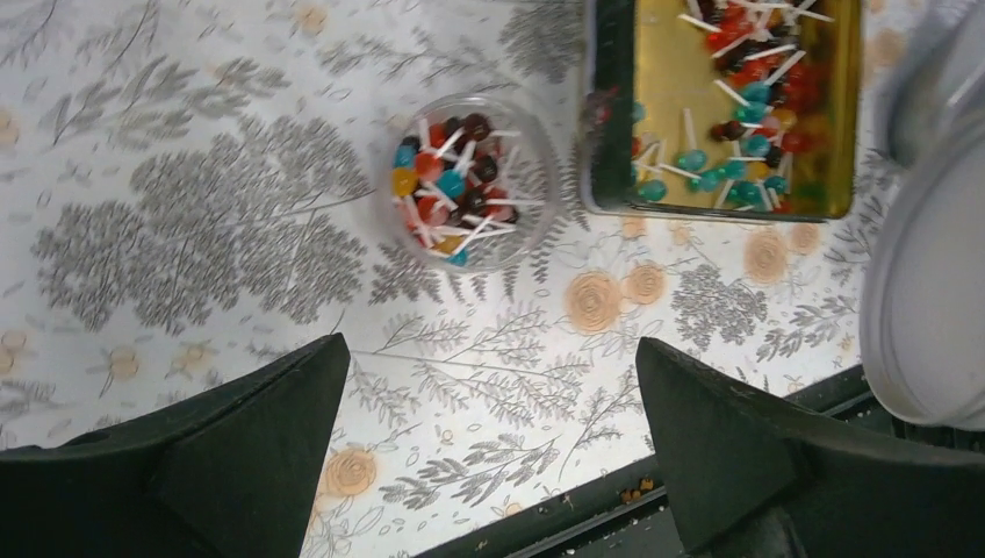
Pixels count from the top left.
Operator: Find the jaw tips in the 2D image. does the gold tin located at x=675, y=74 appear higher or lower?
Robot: higher
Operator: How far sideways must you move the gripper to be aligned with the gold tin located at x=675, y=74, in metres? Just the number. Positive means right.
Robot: 0.121
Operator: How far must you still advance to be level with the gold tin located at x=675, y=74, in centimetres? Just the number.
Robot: 23.5
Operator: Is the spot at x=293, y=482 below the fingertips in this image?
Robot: yes
